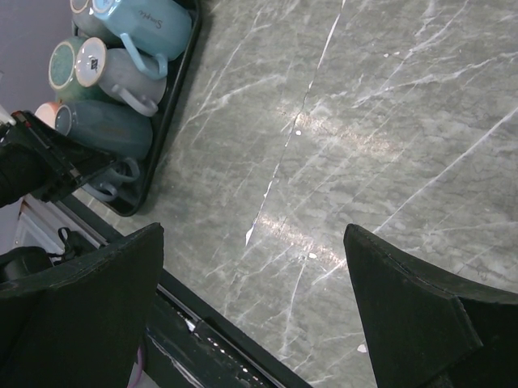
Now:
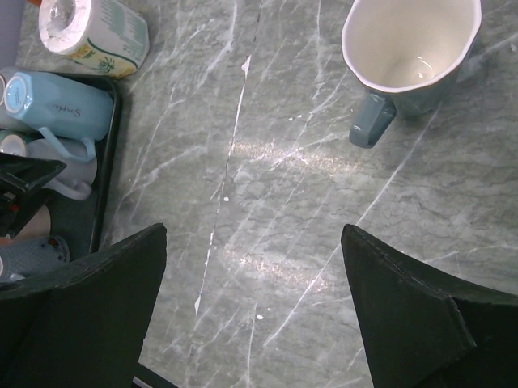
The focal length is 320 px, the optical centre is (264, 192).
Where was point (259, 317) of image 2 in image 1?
[312, 255]
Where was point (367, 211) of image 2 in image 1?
[454, 162]
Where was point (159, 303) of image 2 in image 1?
[208, 229]
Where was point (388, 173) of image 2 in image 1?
[489, 124]
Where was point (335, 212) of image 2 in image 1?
[417, 159]
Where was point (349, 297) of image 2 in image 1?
[414, 249]
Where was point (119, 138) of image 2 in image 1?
[193, 60]
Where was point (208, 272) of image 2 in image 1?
[266, 204]
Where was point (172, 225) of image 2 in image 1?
[235, 153]
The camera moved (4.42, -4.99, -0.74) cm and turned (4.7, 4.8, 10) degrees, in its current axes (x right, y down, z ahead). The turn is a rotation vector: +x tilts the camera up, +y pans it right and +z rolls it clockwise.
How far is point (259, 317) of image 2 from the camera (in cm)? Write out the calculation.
Same point in image 1: (312, 255)
Lens distortion: small
With the camera's turn undone = (312, 255) rotated by (-4.7, -4.8, -10) degrees = (298, 275)
Parallax in y = 275 − 317 = -42 px
Pixels from centre = 275 − 192 = 83 px
Depth = (focal length × move down − pixels from centre × move ahead) ÷ parallax = (320 × (-4.99) − 83 × (-0.74)) ÷ (-42) = (-1596.8 − (-61.42)) ÷ (-42) = -1535.38 ÷ (-42) = 36.6 cm
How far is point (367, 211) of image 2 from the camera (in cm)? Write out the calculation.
Same point in image 1: (454, 162)
Lens distortion: small
With the camera's turn undone = (454, 162) rotated by (-4.7, -4.8, -10) degrees = (413, 160)
Parallax in y = 160 − 211 = -51 px
Pixels from centre = 160 − 192 = -32 px
Depth = (focal length × move down − pixels from centre × move ahead) ÷ parallax = (320 × (-4.99) − (-32) × (-0.74)) ÷ (-51) = (-1596.8 − 23.68) ÷ (-51) = -1620.48 ÷ (-51) = 31.8 cm
